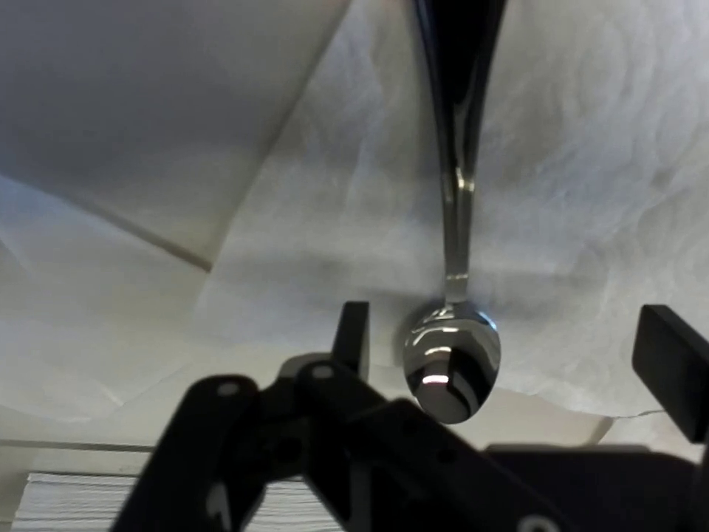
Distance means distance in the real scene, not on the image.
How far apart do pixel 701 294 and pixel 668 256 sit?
0.029 metres

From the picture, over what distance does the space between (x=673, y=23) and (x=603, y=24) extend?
0.014 meters

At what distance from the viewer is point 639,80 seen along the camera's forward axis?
0.114 meters

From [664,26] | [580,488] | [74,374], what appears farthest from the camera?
[74,374]

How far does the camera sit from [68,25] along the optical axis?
105mm

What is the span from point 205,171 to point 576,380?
6.68 inches

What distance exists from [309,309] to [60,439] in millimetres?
143

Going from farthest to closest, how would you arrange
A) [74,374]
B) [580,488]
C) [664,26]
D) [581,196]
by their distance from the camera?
1. [74,374]
2. [581,196]
3. [664,26]
4. [580,488]

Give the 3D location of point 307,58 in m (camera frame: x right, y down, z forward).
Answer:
(-0.009, -0.042, 0.110)

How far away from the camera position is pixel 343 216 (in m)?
0.143

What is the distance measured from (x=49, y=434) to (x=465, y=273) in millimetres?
193

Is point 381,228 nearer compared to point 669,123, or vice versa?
point 669,123

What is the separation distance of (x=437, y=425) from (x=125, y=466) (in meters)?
0.225

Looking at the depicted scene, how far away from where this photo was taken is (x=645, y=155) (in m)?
0.129

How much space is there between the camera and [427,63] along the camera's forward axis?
0.361 ft

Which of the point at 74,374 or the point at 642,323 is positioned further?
the point at 74,374

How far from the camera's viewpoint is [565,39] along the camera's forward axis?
0.107 metres

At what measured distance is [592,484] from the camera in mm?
84

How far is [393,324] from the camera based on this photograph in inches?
7.15

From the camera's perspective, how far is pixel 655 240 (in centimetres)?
15.3

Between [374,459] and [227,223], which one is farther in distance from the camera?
[227,223]

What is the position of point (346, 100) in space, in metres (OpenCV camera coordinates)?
(-0.002, -0.035, 0.117)

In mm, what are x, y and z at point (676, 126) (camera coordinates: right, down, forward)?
(76, -33, 123)
